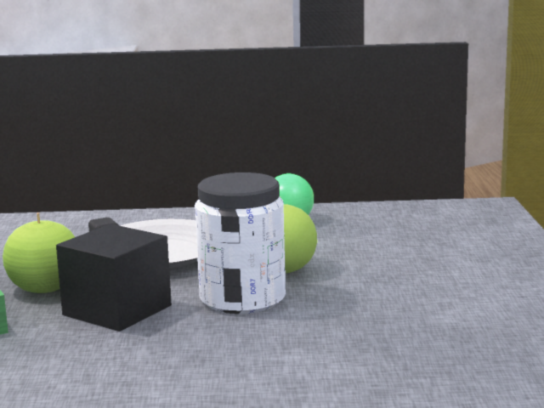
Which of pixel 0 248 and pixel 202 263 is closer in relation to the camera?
pixel 202 263

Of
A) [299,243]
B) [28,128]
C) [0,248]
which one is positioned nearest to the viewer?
[299,243]

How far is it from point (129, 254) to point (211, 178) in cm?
11.0

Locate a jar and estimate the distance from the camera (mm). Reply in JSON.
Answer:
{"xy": [240, 242], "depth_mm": 911}

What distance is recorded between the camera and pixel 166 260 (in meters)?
0.94

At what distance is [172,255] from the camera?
3.558 feet

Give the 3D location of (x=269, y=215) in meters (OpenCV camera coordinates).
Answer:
(-0.003, 0.010, 0.915)

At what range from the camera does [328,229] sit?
116.7 centimetres

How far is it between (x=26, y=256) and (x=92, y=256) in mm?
96

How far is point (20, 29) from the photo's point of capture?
11.019 feet

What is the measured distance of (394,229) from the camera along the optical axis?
45.84 inches

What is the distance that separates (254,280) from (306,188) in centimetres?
26.6

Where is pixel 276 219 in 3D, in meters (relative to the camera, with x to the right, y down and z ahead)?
(0.004, 0.014, 0.924)

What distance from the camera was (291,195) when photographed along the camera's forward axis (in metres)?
1.16

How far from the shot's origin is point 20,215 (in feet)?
4.11

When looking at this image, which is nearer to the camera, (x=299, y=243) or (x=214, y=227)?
(x=214, y=227)

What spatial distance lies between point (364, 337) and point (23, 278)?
0.33 m

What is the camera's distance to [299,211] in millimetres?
1023
